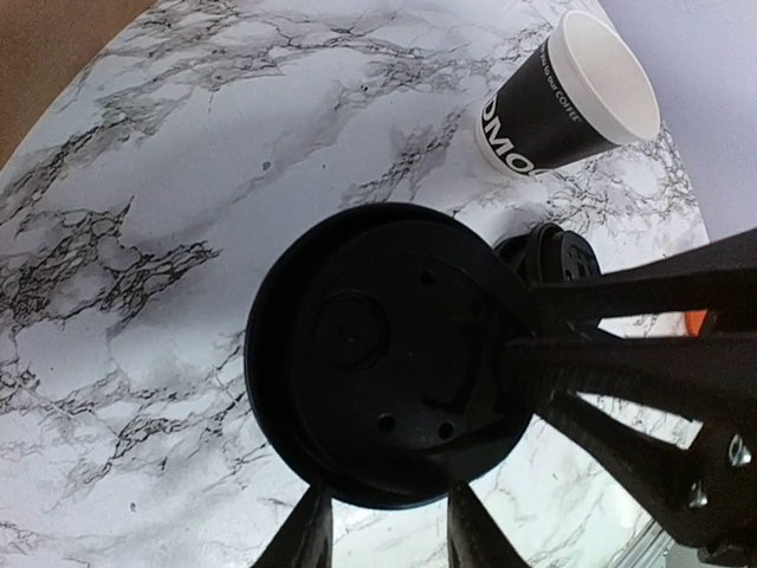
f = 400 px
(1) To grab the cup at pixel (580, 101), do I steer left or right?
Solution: Measured against the claw, the cup at pixel (580, 101) lies right.
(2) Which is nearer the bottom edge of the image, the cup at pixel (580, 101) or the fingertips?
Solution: The fingertips are nearer the bottom of the image than the cup at pixel (580, 101).
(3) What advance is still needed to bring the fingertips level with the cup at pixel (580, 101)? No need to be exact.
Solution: Projected onto the approach axis, the distance from the fingertips to the cup at pixel (580, 101) comes to 0.14 meters.
